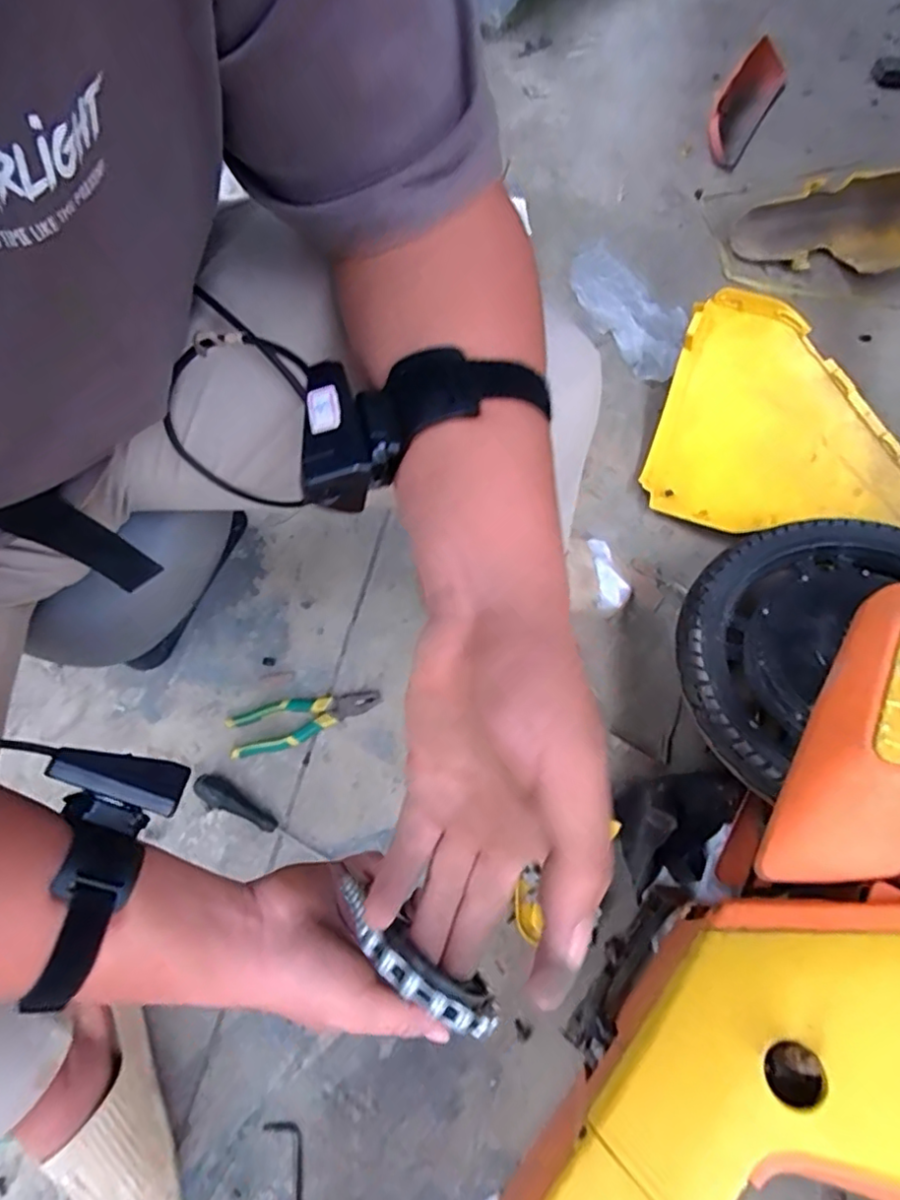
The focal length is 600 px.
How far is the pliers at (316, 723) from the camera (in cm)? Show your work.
Edge pixels: (233, 747), (375, 706)
Real size parallel to the image plane ≈ 19.3 cm
Size in the image = √((375 - 233)² + (747 - 706)²) = 148 px
Depth = focal length · real size / size in the image = 600 · 19.3 / 148 = 78.2 cm
